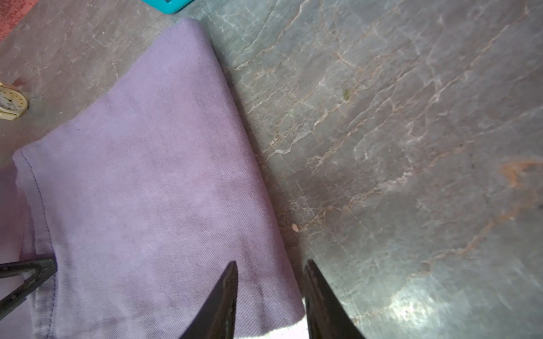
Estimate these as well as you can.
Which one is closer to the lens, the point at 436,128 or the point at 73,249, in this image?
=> the point at 436,128
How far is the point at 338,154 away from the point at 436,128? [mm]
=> 59 millimeters
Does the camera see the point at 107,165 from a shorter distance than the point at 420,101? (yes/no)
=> no
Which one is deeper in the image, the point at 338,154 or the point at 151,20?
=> the point at 151,20
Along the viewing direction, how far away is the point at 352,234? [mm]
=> 127 millimeters
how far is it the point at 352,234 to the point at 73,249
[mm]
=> 259 millimeters
